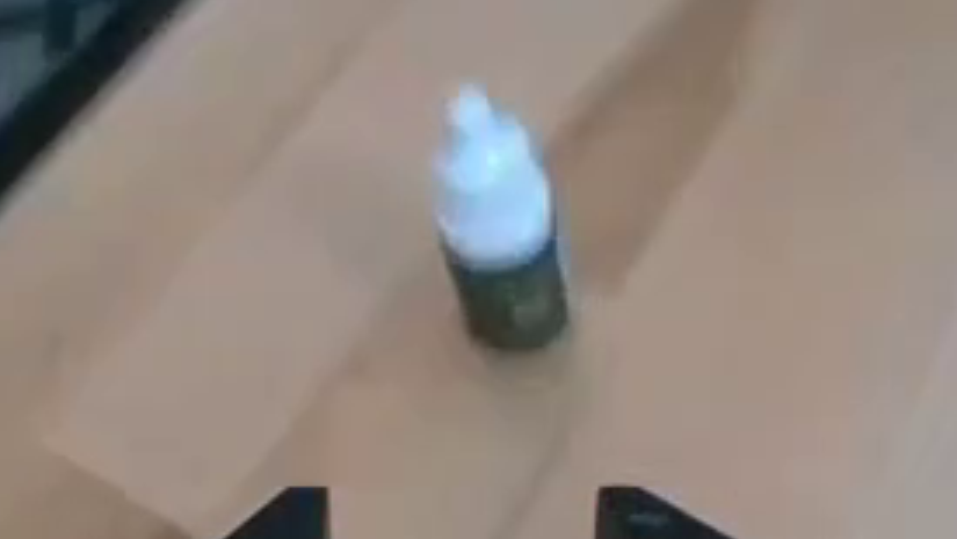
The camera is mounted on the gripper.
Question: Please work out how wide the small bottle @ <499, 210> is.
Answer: I'd put it at 17 millimeters.

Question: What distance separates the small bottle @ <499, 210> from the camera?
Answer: It's 169 millimeters away.

